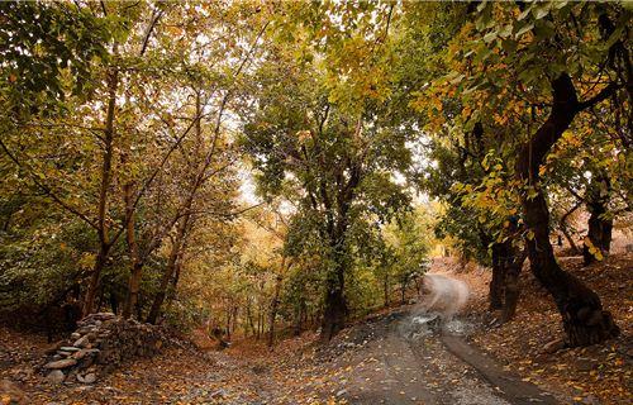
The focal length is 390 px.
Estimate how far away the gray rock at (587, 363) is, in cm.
708.2
